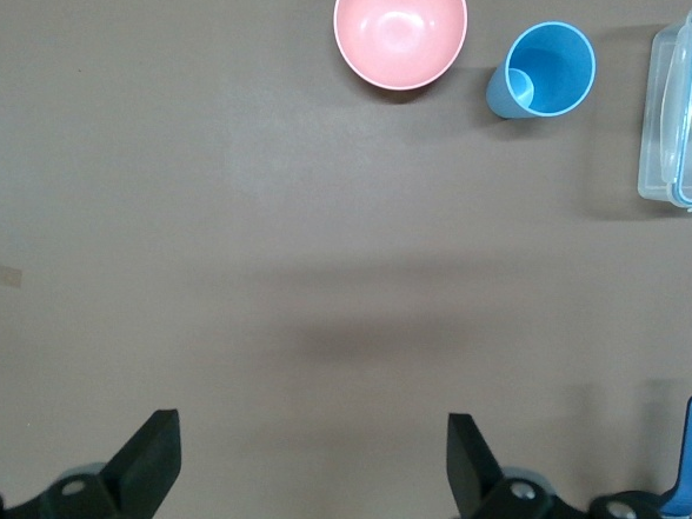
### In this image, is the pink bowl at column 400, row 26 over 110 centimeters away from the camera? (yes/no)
No

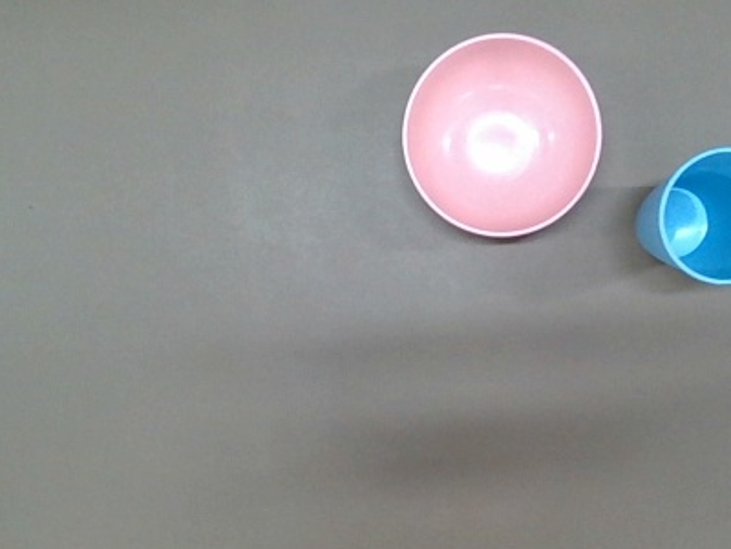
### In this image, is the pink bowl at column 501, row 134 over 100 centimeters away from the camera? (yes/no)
No

